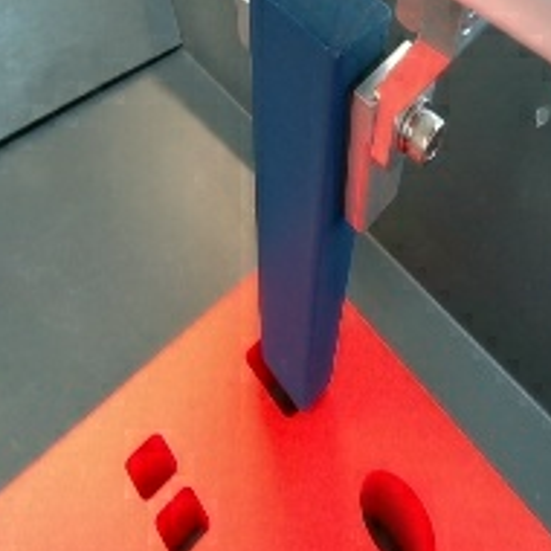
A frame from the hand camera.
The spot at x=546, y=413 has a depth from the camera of 27.8 cm.
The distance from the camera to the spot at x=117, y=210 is 34.7 cm.
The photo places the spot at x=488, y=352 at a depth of 29.6 cm.
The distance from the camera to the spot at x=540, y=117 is 23.7 cm.
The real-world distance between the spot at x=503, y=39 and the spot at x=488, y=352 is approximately 15.0 cm.
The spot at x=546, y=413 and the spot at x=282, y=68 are 25.4 cm apart.
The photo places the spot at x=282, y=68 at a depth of 12.3 cm.
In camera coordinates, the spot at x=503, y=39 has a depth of 23.8 cm.
